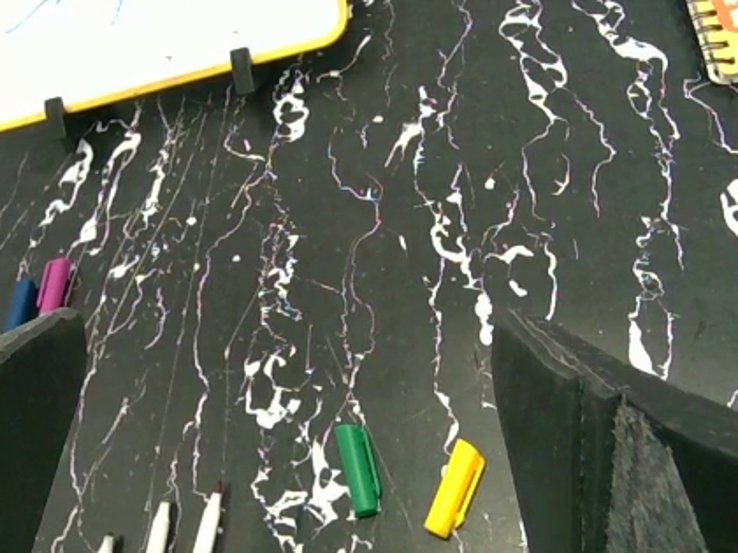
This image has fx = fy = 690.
Which direction, right or left as seen by the camera, moves the yellow cap near (466, 466) horizontally farther from the green cap near (355, 448)?
A. left
B. right
=> B. right
From the camera's angle, does the yellow cap near (466, 466) head right if it's pushed away from the green cap near (355, 448)?
A. no
B. yes
=> B. yes
